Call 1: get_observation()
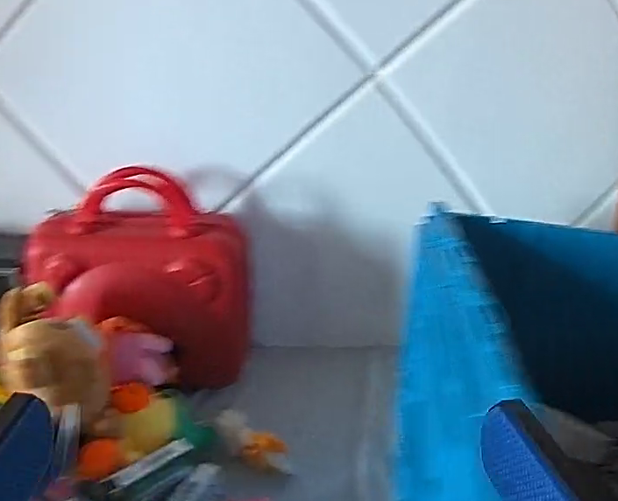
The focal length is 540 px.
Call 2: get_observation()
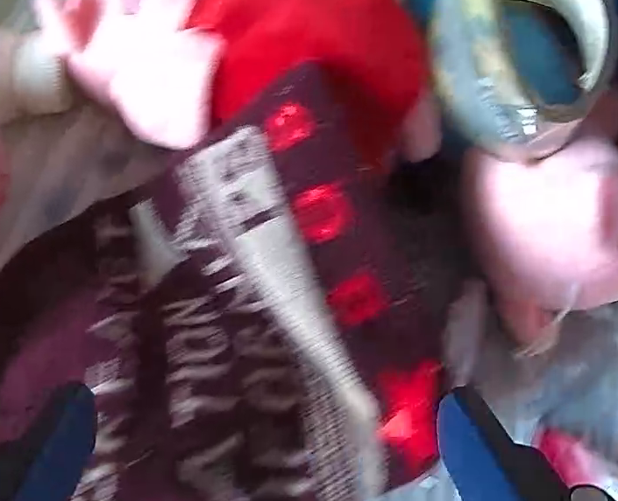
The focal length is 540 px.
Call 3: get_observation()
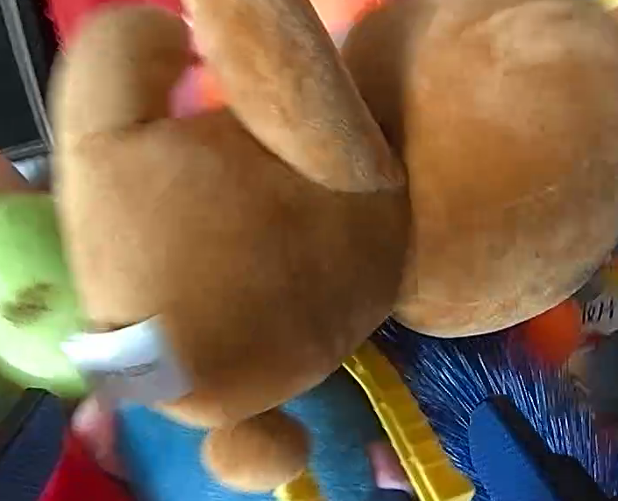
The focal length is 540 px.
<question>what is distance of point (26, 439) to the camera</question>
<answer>8.9 centimetres</answer>
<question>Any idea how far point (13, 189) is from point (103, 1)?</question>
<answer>13.8 centimetres</answer>
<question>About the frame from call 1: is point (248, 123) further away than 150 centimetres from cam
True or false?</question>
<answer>false</answer>
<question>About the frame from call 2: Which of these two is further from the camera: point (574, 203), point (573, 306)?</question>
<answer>point (573, 306)</answer>
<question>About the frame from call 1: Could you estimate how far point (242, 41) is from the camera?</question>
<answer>69.2 centimetres</answer>
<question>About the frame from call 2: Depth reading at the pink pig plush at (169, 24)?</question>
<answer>20.3 centimetres</answer>
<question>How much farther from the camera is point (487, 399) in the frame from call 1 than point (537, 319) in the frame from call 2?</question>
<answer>5.1 centimetres</answer>
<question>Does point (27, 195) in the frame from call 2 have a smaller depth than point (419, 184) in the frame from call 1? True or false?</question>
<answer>true</answer>
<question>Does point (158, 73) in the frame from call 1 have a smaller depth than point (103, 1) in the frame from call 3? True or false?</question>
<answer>false</answer>
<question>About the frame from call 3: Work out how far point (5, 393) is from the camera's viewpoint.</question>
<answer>24.4 centimetres</answer>
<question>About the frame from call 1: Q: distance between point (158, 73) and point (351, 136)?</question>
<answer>28.4 centimetres</answer>
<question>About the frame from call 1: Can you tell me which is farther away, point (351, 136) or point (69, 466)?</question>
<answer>point (351, 136)</answer>
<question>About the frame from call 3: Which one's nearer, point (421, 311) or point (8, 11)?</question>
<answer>point (421, 311)</answer>
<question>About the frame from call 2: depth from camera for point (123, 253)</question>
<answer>19.2 centimetres</answer>
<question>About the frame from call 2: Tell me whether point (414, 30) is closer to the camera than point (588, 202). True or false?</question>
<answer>false</answer>
